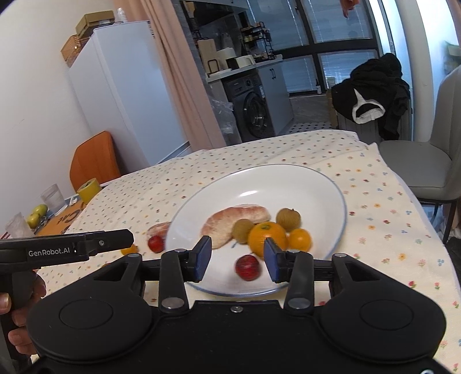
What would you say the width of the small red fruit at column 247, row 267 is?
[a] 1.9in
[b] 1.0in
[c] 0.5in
[b] 1.0in
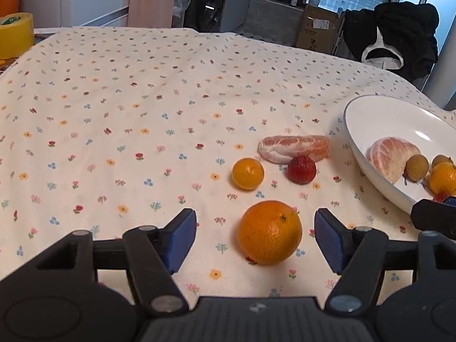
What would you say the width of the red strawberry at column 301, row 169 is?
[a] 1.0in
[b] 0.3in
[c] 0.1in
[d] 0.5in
[a] 1.0in
